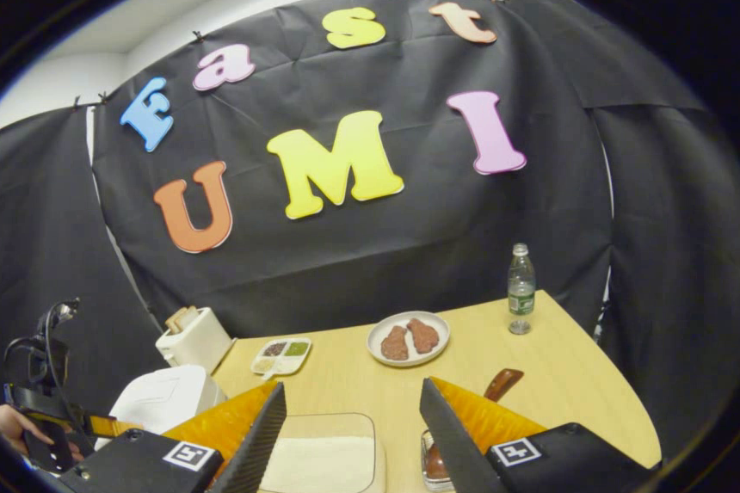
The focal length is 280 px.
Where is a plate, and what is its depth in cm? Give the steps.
Pixel: (428, 317)
Endpoints: (368, 349), (449, 328)
Span in pixels = √((449 − 368)² + (349 − 328)²) = 84 px
Actual span ≈ 20.7 cm
Depth = focal length × actual span ÷ span in pixels = 280 × 20.7 ÷ 84 = 69.0 cm
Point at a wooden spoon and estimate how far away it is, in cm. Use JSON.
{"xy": [504, 380], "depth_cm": 24.9}
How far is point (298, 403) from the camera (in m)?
0.54
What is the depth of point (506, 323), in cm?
60.2
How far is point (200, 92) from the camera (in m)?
0.67
